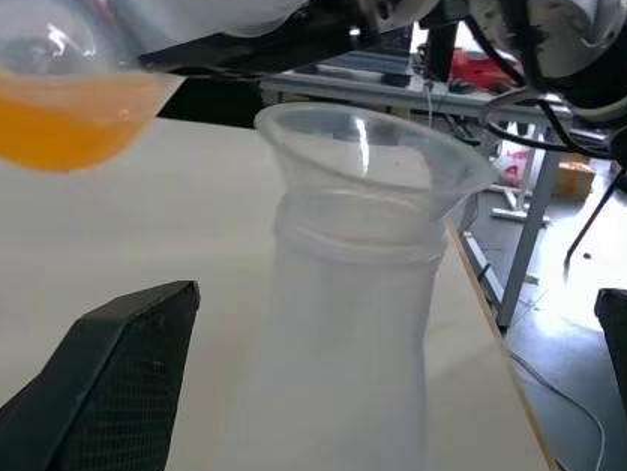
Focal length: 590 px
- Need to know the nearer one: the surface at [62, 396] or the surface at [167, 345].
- The surface at [62, 396]
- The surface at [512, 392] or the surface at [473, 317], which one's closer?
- The surface at [512, 392]
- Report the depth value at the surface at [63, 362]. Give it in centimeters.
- Around 6.8 centimetres
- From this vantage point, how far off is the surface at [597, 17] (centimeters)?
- Around 30.6 centimetres
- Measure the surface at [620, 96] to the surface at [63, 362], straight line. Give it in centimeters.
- Around 36.4 centimetres
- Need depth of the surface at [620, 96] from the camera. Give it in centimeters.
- Around 34.7 centimetres
